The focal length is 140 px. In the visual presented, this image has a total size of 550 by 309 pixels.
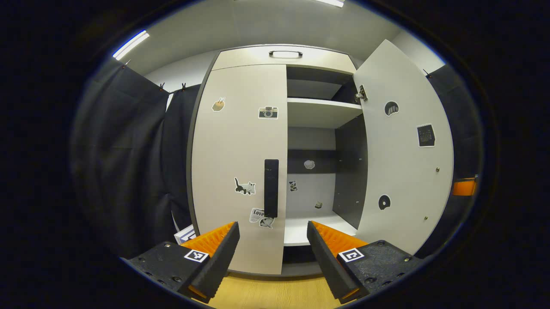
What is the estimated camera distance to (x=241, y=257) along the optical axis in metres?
0.32

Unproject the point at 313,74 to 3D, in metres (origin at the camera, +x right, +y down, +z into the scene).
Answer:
(0.137, -0.334, 0.400)

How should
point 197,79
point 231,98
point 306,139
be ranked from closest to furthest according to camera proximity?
point 231,98 < point 306,139 < point 197,79

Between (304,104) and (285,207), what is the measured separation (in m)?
0.33

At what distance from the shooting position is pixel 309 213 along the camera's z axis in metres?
0.59

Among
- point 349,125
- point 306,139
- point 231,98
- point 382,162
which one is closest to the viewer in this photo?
point 382,162

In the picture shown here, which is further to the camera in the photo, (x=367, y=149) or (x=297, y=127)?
(x=297, y=127)

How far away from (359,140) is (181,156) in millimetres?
1099

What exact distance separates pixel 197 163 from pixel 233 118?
16.9 cm

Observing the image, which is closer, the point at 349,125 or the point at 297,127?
the point at 349,125

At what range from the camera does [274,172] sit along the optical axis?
0.977ft

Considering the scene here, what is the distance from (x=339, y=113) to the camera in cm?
40.8

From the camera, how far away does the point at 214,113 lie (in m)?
0.34

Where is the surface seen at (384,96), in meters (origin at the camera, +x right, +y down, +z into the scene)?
(0.270, -0.169, 0.227)

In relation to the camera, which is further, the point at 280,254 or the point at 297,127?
the point at 297,127

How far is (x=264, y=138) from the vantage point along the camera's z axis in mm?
336

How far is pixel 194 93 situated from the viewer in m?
0.89

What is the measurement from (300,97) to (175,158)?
99.1cm

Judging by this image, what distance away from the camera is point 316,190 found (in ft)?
1.97

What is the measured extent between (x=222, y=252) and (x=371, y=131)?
0.43 m

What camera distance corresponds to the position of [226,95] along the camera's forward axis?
34.5 cm

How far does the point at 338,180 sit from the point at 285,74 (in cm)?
52.3

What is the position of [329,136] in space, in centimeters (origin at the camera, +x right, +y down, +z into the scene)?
(25.5, -10.9, 60.8)
